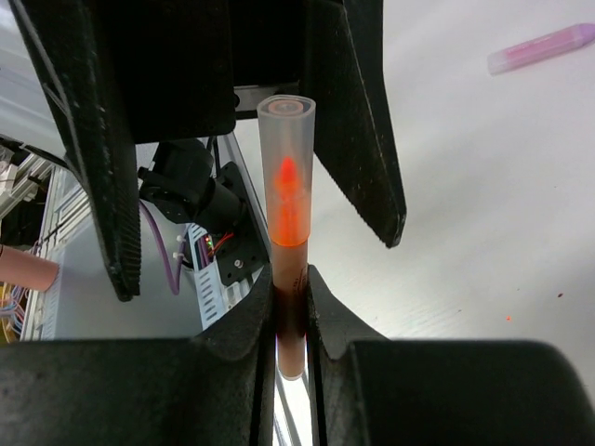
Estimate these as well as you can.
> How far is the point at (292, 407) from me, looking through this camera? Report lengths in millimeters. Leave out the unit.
346
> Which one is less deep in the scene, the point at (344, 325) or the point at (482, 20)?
point at (344, 325)
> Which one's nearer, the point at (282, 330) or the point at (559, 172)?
point at (282, 330)
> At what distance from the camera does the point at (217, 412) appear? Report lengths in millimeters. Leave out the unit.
50
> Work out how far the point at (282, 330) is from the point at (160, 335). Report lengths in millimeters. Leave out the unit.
435
